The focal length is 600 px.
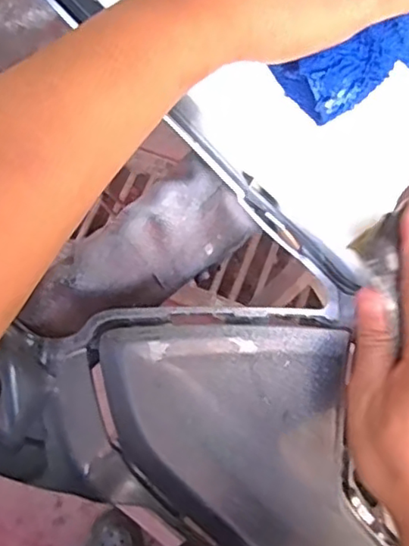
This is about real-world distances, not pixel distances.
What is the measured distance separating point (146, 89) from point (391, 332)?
177 mm

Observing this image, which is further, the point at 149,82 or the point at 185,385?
the point at 185,385

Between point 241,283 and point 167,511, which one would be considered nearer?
point 167,511

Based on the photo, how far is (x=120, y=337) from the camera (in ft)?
1.035

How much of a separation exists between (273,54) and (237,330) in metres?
0.148

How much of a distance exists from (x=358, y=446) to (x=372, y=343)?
54 mm

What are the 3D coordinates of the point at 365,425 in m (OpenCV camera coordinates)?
(0.082, 0.076, 0.318)

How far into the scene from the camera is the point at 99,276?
333mm

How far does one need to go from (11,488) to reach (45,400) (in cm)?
111.1

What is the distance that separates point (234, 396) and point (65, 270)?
4.63 inches

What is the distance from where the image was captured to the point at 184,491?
0.336 metres

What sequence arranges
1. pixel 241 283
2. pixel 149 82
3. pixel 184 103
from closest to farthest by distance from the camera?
pixel 149 82
pixel 184 103
pixel 241 283

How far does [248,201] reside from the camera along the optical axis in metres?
0.346

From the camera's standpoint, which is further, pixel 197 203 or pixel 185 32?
pixel 197 203

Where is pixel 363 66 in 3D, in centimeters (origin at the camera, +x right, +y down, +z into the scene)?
(7.8, -10.1, 28.6)

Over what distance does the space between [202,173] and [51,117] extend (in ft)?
0.459

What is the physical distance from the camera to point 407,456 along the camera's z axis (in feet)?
1.004

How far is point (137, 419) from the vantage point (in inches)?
12.64

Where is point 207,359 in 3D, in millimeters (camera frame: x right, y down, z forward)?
(1, 46, 333)

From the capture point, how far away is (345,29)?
0.254 metres

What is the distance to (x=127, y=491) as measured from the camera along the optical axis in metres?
0.326

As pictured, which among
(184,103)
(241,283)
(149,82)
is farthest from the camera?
(241,283)

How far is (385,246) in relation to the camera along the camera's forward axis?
0.318m
